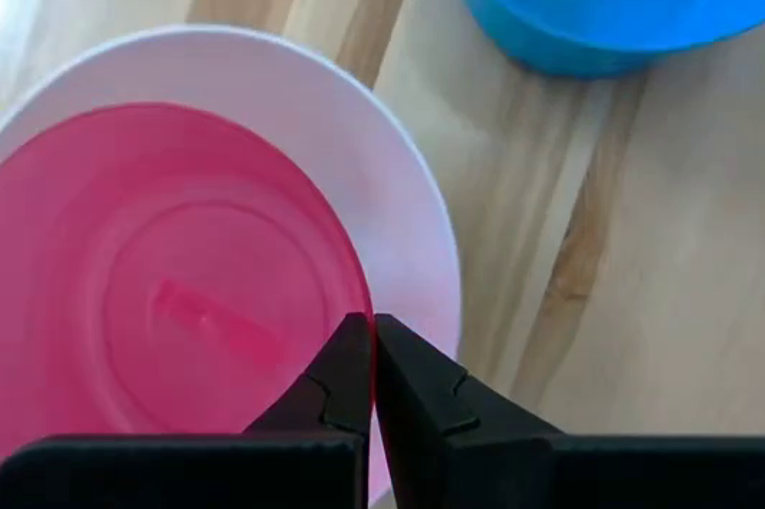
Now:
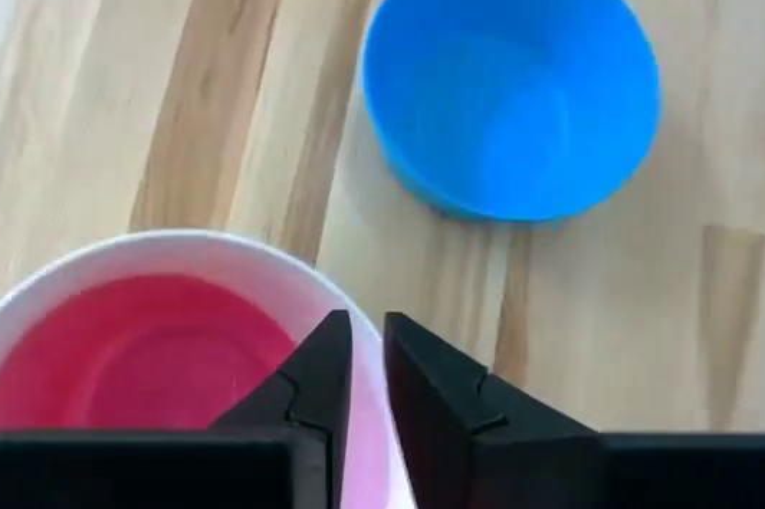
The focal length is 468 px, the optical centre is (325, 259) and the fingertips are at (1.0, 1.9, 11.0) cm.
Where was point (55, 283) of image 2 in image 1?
[67, 98]
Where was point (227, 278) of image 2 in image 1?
[259, 108]
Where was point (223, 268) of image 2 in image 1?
[255, 89]
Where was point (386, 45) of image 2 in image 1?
out of view
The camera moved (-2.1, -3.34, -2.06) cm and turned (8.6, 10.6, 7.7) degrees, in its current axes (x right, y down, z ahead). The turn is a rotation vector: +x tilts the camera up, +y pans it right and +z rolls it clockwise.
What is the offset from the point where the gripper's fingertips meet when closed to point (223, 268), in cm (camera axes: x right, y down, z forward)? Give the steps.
In image 1: (255, 89)
Lens distortion: small
Corrected for the turn = (255, 89) rotated by (-8.6, -10.6, -7.7) degrees = (150, 175)
Parallax in y = 175 - 268 = -93 px
Pixels from centre = 175 - 259 = -84 px
Depth = (focal length · move down - pixels from centre · move ahead) / parallax = (468 · (-3.34) - (-84) · (-2.06)) / (-93) = (-1563.12 - 173.04) / (-93) = -1736.16 / (-93) = 18.7 cm
Right of the camera = (x - centre x) · depth / focal length = (223 - 325) · 18.7 / 468 = -4.1 cm
Down from the camera = (y - centre y) · depth / focal length = (268 - 259) · 18.7 / 468 = 0.4 cm
From the fingertips = (right, down, depth) - fingertips = (-4.1, 0.4, 18.7) - (1.0, 1.9, 11.0) = (-5.1, -1.5, 7.7) cm
Between the fingers? no
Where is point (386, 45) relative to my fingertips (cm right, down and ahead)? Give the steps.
In image 1: out of view, so can't triangulate
Depth by eye ≈ 20.5 cm
Right of the camera = (x - centre x) · depth / focal length = (386 - 325) · 20.5 / 468 = 2.7 cm
Down from the camera = (y - centre y) · depth / focal length = (45 - 259) · 20.5 / 468 = -9.4 cm
From the fingertips = (right, down, depth) - fingertips = (2.7, -9.4, 20.5) - (1.0, 1.9, 11.0) = (1.7, -11.3, 9.5) cm
Between the fingers? no
